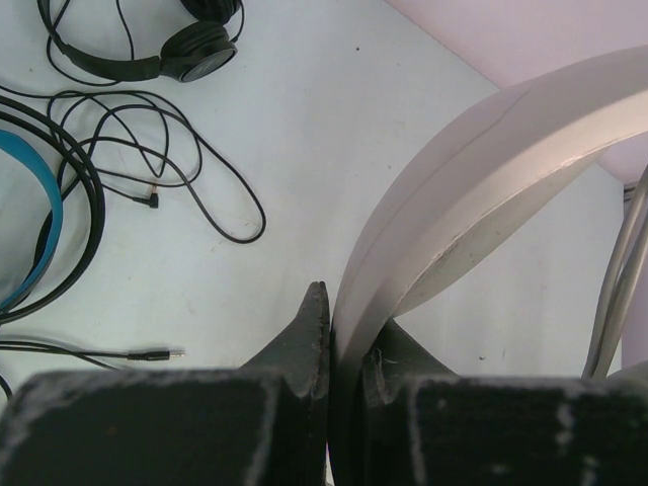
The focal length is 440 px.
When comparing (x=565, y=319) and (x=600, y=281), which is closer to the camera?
(x=565, y=319)

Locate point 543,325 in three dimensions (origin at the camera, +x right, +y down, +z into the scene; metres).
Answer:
(0.351, 0.132, 0.669)

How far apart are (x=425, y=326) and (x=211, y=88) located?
0.381 meters

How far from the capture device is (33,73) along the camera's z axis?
1.303 feet

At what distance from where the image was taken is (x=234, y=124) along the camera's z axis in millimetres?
479

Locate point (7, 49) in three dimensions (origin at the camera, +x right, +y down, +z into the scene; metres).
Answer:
(-0.270, -0.166, 0.391)

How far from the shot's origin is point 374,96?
1.909ft

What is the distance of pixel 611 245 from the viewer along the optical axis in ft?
2.654

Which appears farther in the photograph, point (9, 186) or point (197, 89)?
point (197, 89)

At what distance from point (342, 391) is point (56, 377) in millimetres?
65

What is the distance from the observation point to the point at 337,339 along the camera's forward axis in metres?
0.095

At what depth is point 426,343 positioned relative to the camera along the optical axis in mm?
552

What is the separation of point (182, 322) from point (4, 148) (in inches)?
7.78

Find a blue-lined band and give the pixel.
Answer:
(55, 200)

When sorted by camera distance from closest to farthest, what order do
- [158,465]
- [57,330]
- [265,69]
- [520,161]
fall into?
[158,465], [520,161], [57,330], [265,69]

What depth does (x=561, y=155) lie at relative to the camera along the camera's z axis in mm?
72

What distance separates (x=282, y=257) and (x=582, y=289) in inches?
22.37

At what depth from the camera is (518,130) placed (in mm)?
78

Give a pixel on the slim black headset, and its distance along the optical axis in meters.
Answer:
[181,52], 0.408 meters
